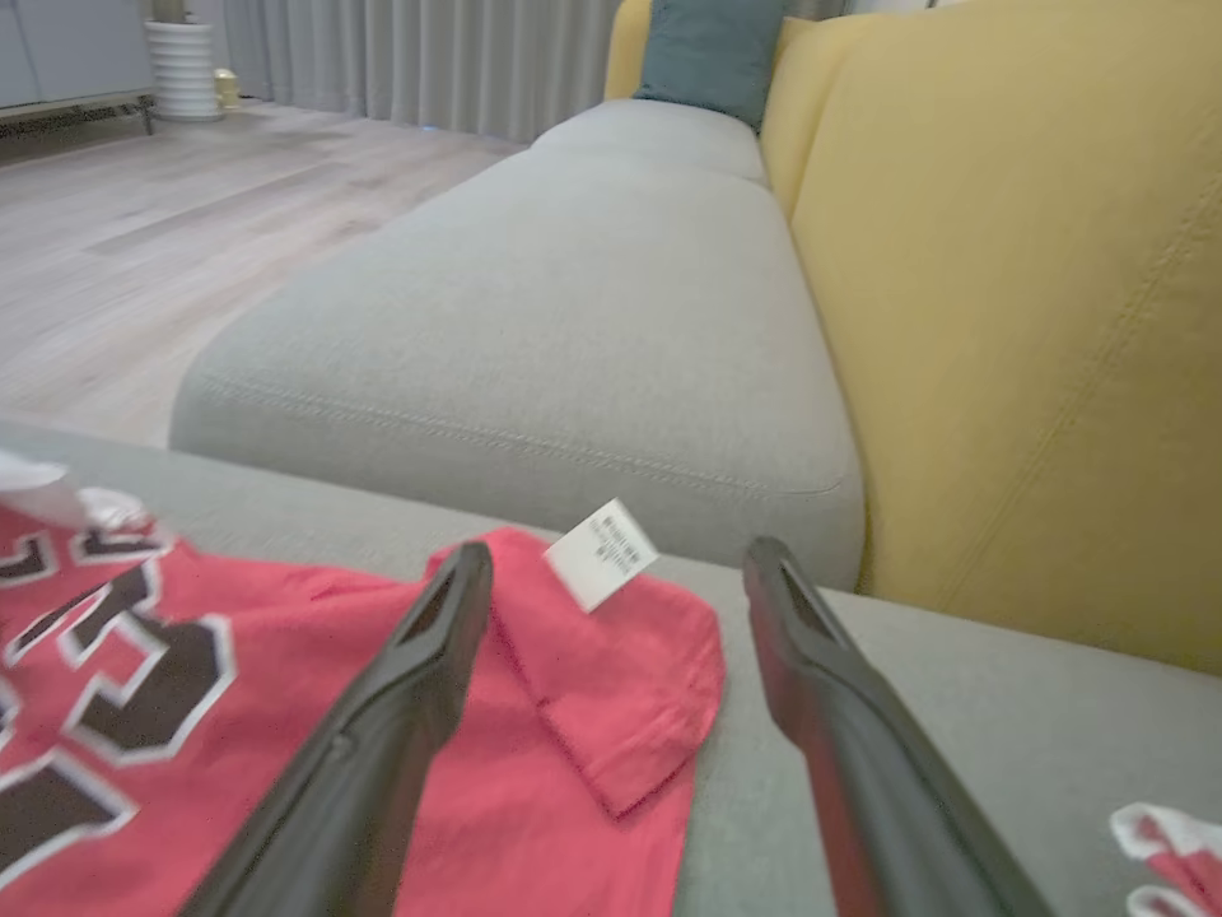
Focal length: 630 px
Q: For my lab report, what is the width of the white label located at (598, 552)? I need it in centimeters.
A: 3.3 cm
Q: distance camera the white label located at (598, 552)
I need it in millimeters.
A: 214 mm
